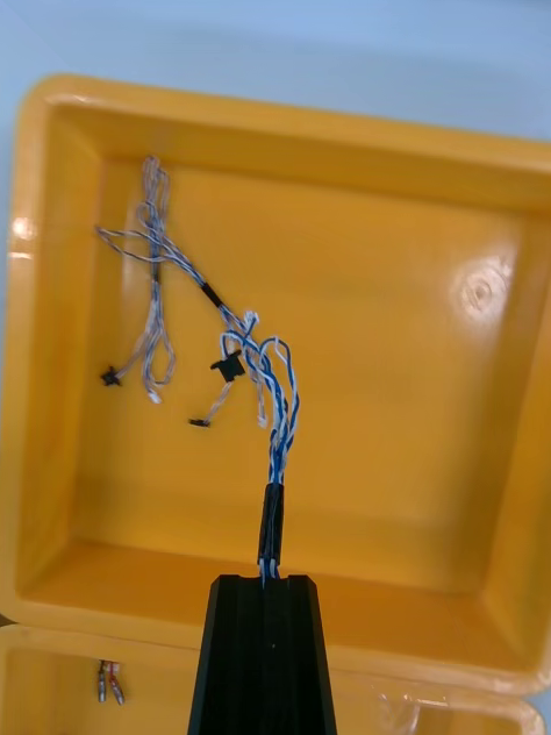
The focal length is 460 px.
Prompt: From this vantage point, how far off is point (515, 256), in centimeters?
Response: Close to 30.4cm.

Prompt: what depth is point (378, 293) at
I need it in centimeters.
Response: Estimated at 30.5cm.

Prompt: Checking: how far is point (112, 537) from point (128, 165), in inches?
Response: 10.1in or so.

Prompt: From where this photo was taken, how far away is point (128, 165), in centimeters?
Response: 29.2cm from the camera.

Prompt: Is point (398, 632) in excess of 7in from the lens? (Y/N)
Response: Y

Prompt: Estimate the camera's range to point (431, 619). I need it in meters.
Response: Roughly 0.302m from the viewpoint.

